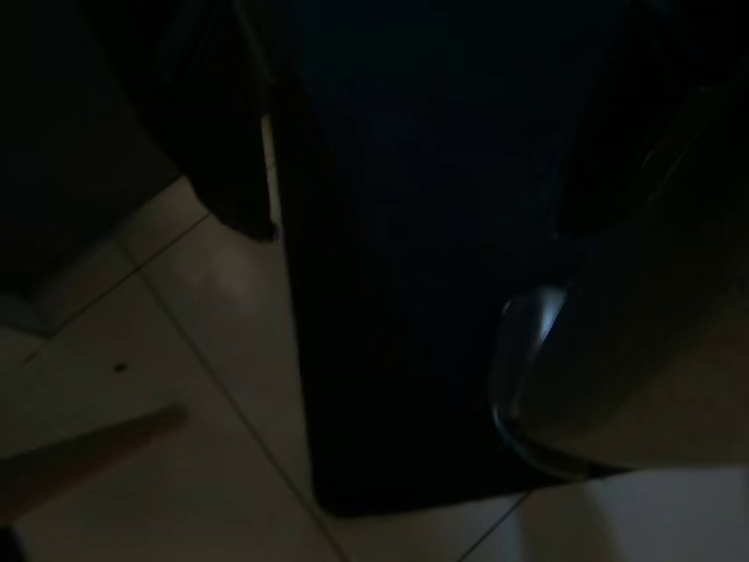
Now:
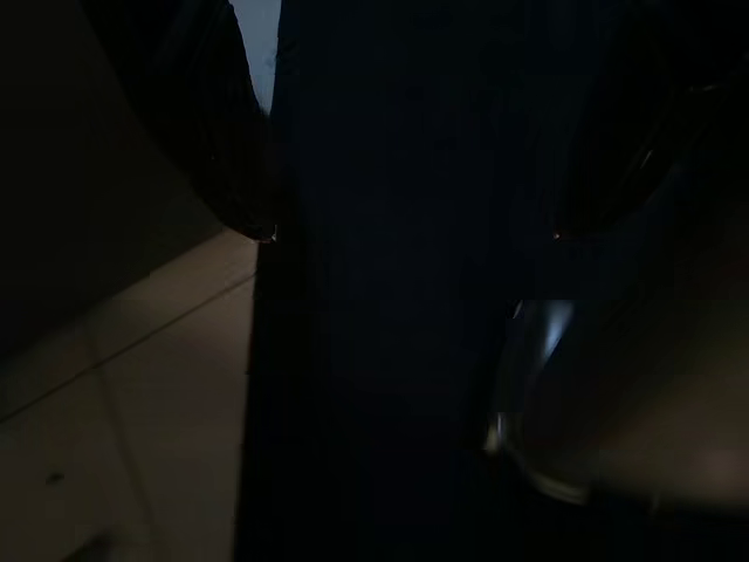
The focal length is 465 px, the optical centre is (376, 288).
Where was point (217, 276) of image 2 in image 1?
hidden
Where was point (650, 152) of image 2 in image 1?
on the gripper
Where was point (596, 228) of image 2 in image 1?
on the gripper
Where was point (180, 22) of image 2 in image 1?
on the gripper
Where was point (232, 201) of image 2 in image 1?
on the gripper
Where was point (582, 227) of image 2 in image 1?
on the gripper
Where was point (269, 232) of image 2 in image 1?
on the gripper
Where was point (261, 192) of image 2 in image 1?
on the gripper
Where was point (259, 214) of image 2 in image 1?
on the gripper
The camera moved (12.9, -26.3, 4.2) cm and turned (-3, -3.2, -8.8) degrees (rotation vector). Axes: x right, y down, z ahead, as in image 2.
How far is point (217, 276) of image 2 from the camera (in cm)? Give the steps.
In image 1: hidden, so can't triangulate
Depth by eye ≈ 72.8 cm
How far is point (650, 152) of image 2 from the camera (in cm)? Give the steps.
In image 1: it moves with the camera, so can't triangulate
Depth by eye ≈ 8.4 cm
